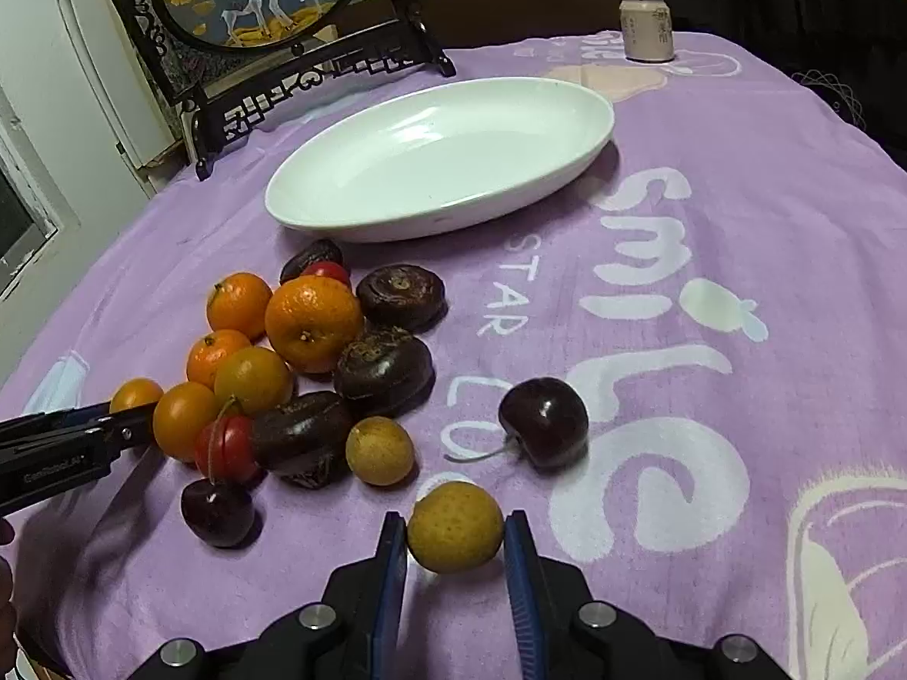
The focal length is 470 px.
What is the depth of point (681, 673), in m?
0.06
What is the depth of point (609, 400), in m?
0.17
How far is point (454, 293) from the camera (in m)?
0.23
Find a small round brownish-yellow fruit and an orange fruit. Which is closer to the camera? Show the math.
Small round brownish-yellow fruit: pixel (455, 531), depth ≈ 11.3 cm
Orange fruit: pixel (313, 315), depth ≈ 19.1 cm
Comparison: 11.3 < 19.1
Closer to the camera: small round brownish-yellow fruit
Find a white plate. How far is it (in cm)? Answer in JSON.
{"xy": [455, 156], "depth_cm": 32.1}
